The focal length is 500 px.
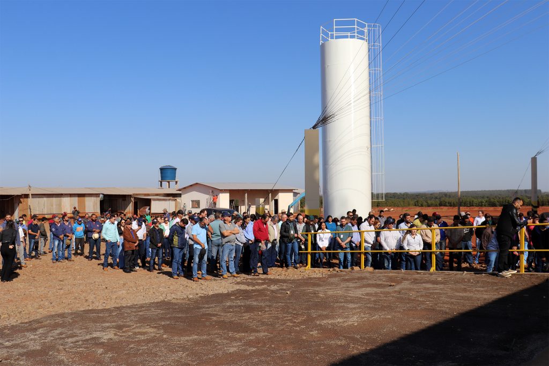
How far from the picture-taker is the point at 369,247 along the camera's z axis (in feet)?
48.3

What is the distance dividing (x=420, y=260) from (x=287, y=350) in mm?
7544

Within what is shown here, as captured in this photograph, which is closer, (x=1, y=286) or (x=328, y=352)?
(x=328, y=352)

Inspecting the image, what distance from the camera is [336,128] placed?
2002cm

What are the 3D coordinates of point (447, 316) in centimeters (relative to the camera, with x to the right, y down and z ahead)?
(287, 223, 830)

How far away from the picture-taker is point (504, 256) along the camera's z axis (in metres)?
11.3

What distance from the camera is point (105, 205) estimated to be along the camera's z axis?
145 feet

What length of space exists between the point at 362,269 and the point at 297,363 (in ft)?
25.9

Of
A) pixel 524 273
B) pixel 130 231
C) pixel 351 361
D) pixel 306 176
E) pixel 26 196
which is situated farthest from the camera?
pixel 26 196

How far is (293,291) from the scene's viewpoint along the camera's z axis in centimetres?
1120

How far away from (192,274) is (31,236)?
746cm

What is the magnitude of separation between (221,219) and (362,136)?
8.13 m

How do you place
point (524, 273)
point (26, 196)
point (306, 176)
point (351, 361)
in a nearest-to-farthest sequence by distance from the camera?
1. point (351, 361)
2. point (524, 273)
3. point (306, 176)
4. point (26, 196)

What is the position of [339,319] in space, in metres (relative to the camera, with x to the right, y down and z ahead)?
(1.09, 2.30, 8.41)

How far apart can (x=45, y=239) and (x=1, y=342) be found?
12.5 metres

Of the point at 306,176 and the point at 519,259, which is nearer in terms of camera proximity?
the point at 519,259

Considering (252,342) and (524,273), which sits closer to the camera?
(252,342)

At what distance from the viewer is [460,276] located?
11.8 m

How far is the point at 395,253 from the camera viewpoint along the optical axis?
14.0 m

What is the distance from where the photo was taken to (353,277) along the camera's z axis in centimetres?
1273

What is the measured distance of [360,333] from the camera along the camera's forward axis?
757cm

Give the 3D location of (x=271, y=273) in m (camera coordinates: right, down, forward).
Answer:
(-0.10, 2.57, 14.23)

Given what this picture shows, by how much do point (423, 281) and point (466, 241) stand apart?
3.49 metres
